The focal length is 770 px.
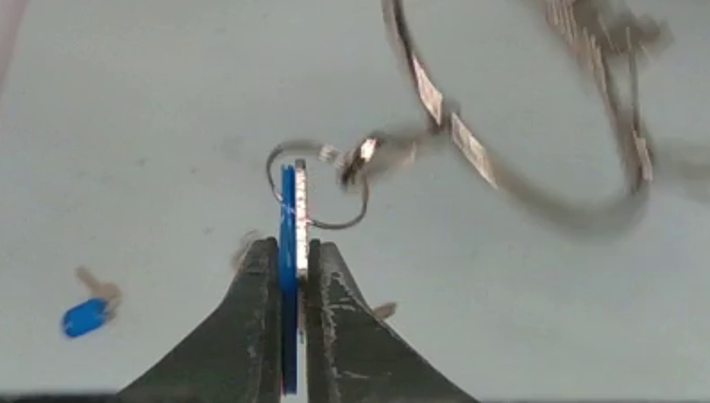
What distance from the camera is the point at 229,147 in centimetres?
54.1

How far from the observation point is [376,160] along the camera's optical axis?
1.593 ft

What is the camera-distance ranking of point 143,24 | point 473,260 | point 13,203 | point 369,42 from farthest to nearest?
point 13,203 > point 143,24 > point 369,42 > point 473,260

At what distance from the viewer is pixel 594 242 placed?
1.374 ft

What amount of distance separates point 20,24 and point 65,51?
2.84 inches

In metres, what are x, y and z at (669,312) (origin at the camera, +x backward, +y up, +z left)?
(-0.398, -0.055, -0.157)

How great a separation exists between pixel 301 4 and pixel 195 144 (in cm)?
12.6

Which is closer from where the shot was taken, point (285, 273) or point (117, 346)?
point (285, 273)

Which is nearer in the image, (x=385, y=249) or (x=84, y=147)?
(x=385, y=249)

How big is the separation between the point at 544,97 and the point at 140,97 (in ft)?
1.024

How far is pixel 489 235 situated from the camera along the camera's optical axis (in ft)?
1.463

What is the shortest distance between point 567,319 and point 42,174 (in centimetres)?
43.6

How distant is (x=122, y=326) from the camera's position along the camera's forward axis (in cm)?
56.2

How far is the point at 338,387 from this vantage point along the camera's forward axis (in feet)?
0.261

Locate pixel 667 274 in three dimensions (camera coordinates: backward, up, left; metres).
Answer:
(-0.400, -0.036, -0.157)

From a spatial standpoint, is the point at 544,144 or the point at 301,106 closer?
the point at 544,144

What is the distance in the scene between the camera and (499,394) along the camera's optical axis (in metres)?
0.431

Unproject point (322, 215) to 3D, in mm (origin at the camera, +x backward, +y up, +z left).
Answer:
(-497, -9, 22)

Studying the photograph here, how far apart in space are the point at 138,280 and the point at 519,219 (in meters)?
0.283

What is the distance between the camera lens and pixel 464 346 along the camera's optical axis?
444mm

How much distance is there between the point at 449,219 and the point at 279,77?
0.528 feet

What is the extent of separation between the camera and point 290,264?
4.87 inches

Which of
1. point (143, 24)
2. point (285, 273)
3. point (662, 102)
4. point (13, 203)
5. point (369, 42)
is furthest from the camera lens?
point (13, 203)
